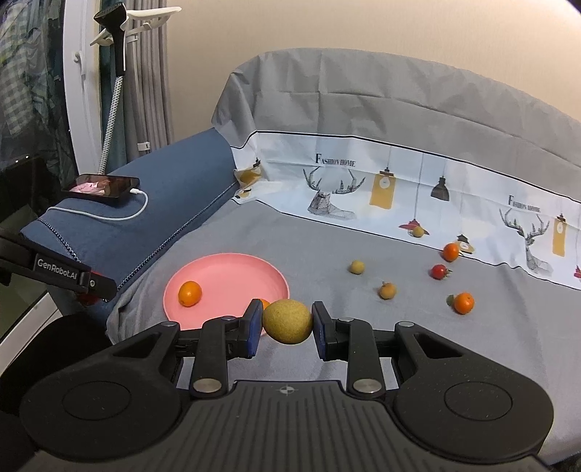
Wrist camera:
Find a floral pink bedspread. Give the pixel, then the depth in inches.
not in view
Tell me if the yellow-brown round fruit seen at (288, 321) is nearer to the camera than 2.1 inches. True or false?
false
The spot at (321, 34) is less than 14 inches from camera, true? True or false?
false
